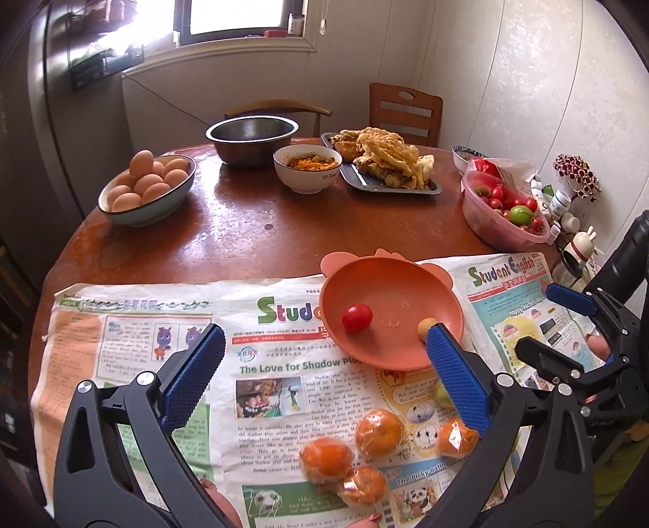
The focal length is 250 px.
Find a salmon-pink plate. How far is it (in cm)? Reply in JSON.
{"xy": [406, 284], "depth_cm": 28.5}
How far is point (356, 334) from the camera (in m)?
0.238
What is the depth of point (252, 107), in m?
0.973
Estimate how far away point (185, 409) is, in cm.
6.7
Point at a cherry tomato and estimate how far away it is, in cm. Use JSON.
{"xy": [357, 318], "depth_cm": 22.9}
